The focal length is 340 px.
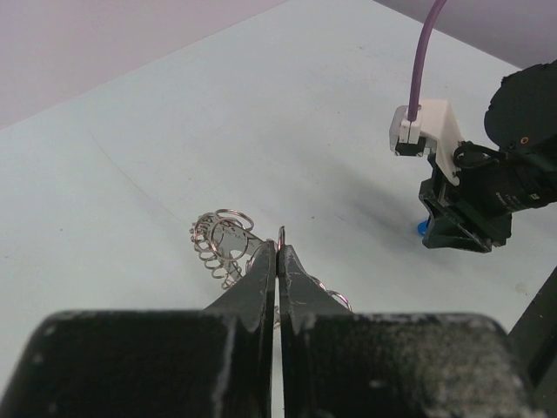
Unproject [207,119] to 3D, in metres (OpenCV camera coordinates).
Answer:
(-0.120, -0.149, 0.549)

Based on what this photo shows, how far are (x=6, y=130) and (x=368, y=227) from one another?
57.1 cm

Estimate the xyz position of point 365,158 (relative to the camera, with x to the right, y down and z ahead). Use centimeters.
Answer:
(12.5, -7.8, 50.3)

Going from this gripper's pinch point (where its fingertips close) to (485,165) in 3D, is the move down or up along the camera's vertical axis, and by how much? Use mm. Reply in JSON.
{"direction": "up", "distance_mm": 57}

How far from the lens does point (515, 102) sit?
0.227 m

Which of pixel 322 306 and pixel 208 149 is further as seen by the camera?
pixel 208 149

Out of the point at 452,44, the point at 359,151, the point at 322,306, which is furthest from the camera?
the point at 452,44

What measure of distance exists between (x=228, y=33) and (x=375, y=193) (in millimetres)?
472

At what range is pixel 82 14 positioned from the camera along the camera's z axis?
51.3 centimetres

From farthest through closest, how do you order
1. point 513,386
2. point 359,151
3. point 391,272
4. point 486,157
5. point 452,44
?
point 452,44 → point 359,151 → point 391,272 → point 486,157 → point 513,386

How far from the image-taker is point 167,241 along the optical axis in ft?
1.378

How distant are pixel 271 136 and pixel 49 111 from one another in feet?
1.217

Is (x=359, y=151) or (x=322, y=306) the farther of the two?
(x=359, y=151)

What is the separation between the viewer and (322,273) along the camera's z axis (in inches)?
15.68

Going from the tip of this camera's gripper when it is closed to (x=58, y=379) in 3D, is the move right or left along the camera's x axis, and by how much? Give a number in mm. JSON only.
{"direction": "left", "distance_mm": 19}

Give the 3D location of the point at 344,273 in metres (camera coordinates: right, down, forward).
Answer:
(0.073, 0.073, 0.397)

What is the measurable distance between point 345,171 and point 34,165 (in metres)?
0.451

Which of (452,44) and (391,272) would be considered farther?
(452,44)

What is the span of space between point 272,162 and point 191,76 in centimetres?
25.7

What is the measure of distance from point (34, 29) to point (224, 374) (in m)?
0.635

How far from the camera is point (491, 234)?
31.8 cm

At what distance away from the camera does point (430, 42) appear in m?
0.681

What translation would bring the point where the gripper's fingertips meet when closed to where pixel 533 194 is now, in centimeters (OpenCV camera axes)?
(20.0, -3.1, 11.5)

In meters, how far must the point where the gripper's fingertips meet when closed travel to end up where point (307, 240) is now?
0.277

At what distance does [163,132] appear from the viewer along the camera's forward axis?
530mm

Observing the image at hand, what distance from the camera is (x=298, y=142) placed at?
1.712 ft

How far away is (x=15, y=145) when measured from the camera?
509mm
